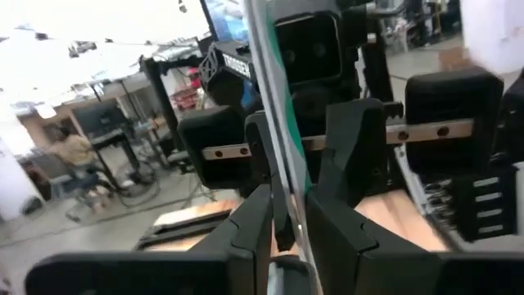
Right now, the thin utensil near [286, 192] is 3 mm from the gripper tips.
